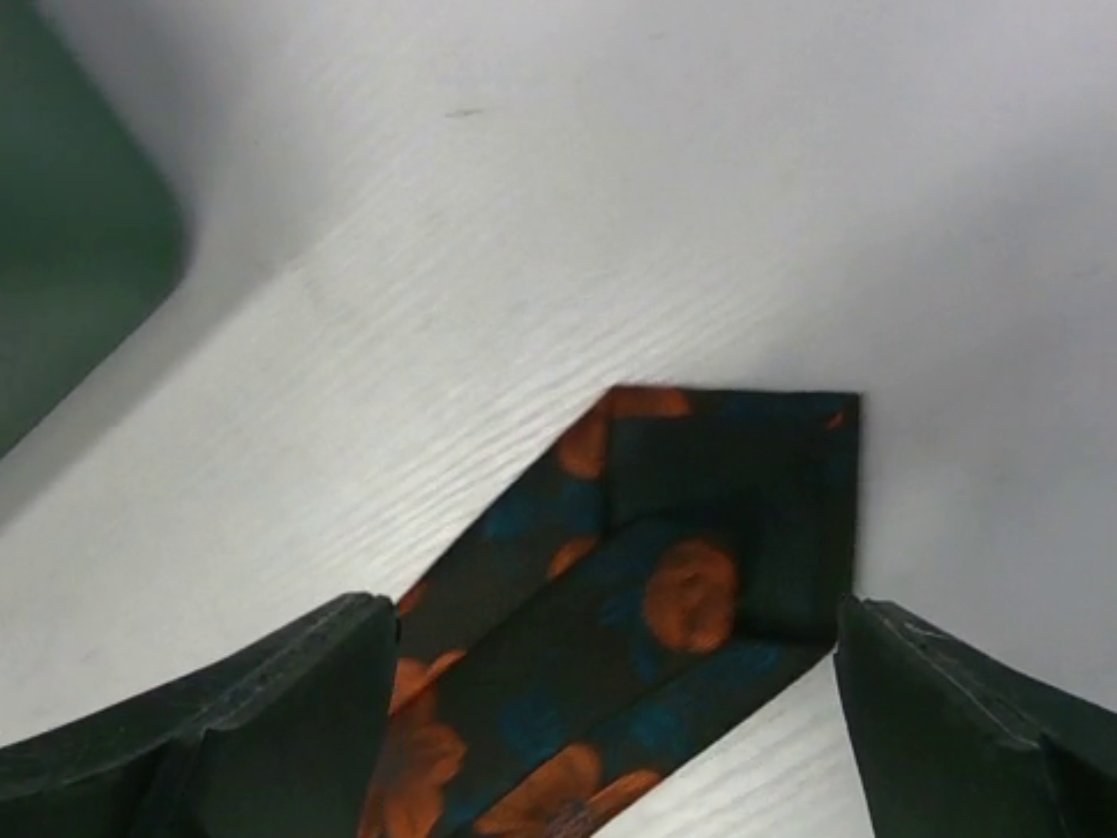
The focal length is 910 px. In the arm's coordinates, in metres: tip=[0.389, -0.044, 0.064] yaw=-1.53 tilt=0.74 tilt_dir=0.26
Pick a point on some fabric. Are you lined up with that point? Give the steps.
Fabric: at (654, 580)
Spot straight below the gripper: (650, 507)
Gap right in the image ≈ 0.001 m
Gap up in the image ≈ -0.016 m
Image right, in the arm's axes = (cos(yaw), sin(yaw)) = (cos(-1.53), sin(-1.53)) = (0.041, -0.999)
Image up, in the arm's axes = (-sin(yaw), cos(yaw)) = (0.999, 0.041)
Move = gap right × image right + gap up × image up = 0.001 × (0.041, -0.999) + (-0.016) × (0.999, 0.041) = (-0.016, -0.002) m
Goal = tip + move = (0.389, -0.044) + (-0.016, -0.002) = (0.373, -0.046) m
Distance to move = √((-0.016)² + (-0.002)²) = 0.016 m
Lined up (within 0.02 m)? 0.016 < 0.02, so yes
